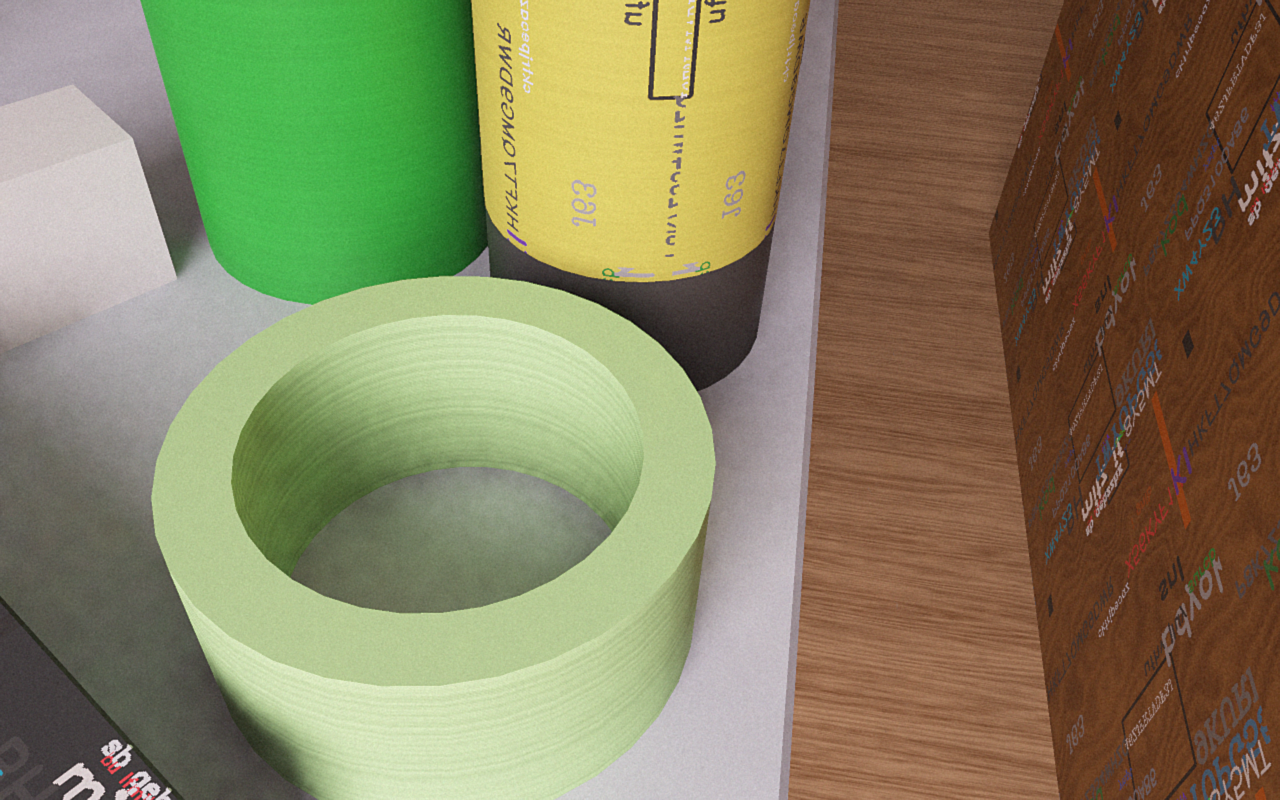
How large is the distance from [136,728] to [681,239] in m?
0.15

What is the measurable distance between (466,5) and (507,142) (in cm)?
5.3

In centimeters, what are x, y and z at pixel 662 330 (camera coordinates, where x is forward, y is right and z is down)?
(26.7, 0.6, -1.7)

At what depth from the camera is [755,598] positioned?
0.24m

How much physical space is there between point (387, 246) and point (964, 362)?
3.345 feet

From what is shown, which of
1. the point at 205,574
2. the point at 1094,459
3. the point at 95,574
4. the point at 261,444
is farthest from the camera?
the point at 1094,459

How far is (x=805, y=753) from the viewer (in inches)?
34.21

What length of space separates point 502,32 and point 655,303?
0.234 ft

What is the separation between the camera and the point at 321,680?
6.63 inches

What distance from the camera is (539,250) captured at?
0.843 feet

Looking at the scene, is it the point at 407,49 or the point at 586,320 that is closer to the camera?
the point at 586,320

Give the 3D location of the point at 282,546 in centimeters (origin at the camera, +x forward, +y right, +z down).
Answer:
(23.2, -7.6, 3.1)

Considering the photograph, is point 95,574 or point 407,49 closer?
point 95,574

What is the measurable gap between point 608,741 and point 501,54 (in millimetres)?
142

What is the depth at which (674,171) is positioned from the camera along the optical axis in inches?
9.25

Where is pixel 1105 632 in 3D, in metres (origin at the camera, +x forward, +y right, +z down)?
(0.805, 0.345, 0.173)

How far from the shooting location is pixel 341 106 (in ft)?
0.87

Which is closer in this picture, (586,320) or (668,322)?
(586,320)

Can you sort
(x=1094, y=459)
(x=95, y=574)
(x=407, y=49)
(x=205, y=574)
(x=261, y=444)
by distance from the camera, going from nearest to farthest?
1. (x=205, y=574)
2. (x=261, y=444)
3. (x=95, y=574)
4. (x=407, y=49)
5. (x=1094, y=459)

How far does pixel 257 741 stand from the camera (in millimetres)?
202

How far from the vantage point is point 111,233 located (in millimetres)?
289

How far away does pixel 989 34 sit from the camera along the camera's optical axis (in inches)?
71.74

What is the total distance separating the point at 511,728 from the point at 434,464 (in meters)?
0.09
